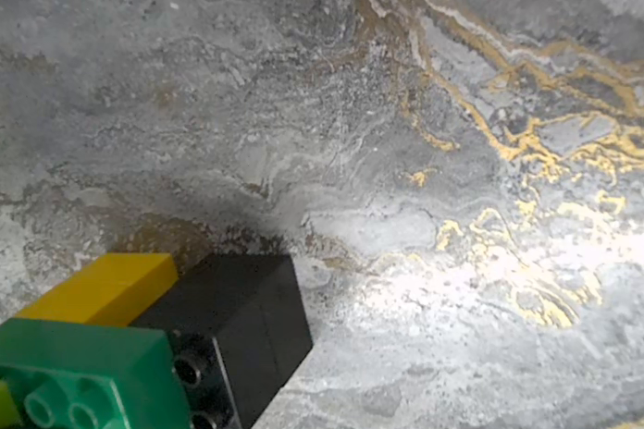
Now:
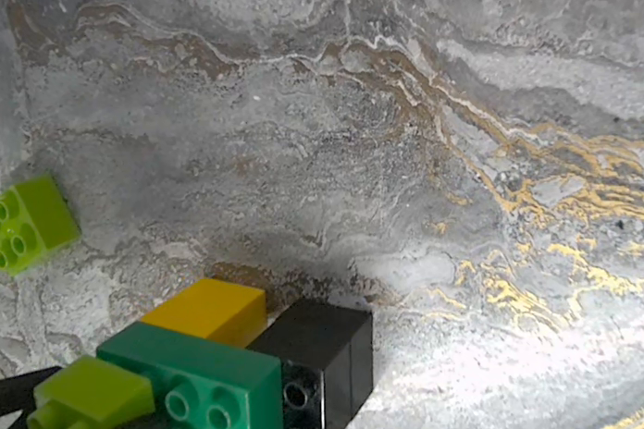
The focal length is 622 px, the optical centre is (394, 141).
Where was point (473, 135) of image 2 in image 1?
[461, 57]
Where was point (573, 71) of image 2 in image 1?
out of view
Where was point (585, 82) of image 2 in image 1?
out of view
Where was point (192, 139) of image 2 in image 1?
[99, 59]
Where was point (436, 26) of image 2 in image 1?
out of view
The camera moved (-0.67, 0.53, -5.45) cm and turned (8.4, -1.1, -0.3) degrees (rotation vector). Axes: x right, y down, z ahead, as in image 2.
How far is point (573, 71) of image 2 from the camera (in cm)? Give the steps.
In image 1: out of view, so can't triangulate
Estimated depth ≈ 18.9 cm
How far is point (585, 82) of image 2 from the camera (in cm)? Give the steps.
In image 1: out of view, so can't triangulate
Estimated depth ≈ 18.8 cm
